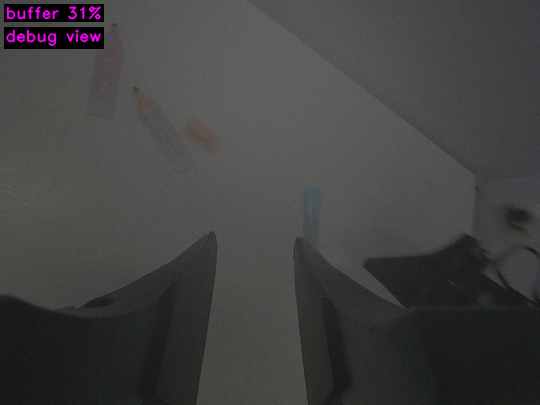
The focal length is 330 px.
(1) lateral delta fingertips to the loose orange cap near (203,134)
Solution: Left by 0.072 m
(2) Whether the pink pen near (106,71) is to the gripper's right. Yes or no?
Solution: No
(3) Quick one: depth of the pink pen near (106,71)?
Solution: 0.336 m
